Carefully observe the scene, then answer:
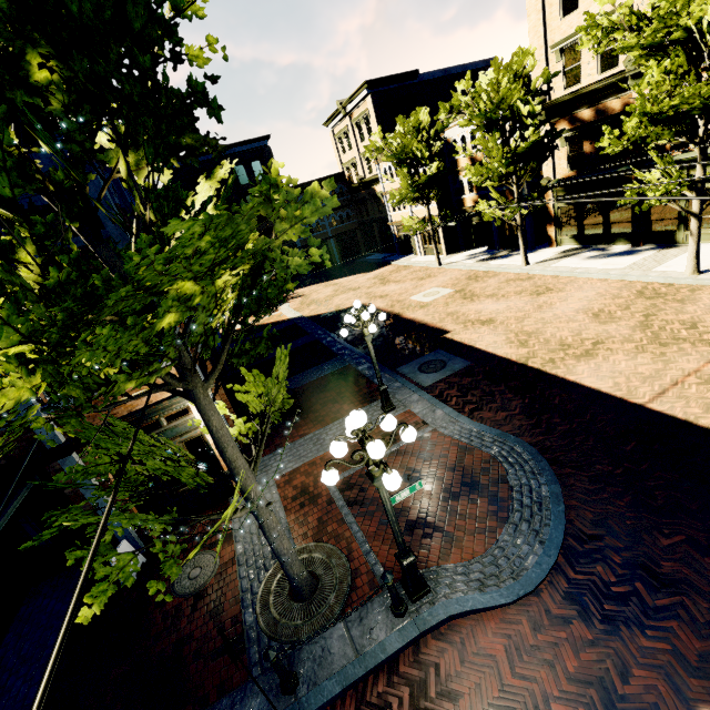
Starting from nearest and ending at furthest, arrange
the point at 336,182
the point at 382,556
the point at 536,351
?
the point at 382,556 < the point at 536,351 < the point at 336,182

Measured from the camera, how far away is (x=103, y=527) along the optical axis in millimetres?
1948

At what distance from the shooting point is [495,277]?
21031 mm

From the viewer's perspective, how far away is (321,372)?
1554cm

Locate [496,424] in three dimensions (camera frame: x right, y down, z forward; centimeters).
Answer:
(377, 185, 947)

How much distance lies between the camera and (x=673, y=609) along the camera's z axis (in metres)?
4.98

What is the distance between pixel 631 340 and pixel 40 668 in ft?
54.7

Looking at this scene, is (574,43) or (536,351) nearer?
(536,351)

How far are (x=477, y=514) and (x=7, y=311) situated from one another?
765 centimetres

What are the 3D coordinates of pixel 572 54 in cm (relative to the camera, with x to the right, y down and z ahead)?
(1093, -1504, 1780)

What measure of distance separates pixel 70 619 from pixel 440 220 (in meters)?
30.9

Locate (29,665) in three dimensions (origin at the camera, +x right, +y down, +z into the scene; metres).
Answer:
(-6.32, 6.02, 6.89)

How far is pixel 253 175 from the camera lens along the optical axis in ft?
126

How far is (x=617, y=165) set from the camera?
18.0m

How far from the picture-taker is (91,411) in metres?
3.65

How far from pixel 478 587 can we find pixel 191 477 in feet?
16.2

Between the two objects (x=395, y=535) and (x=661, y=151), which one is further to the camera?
(x=661, y=151)

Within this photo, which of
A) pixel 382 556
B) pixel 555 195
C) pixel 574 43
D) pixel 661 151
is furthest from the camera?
pixel 555 195

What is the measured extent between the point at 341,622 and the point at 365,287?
24586 millimetres

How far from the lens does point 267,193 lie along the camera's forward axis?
350cm

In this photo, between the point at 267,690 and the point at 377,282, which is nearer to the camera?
the point at 267,690

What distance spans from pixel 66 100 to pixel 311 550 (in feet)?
25.4

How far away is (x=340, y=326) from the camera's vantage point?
21141 mm
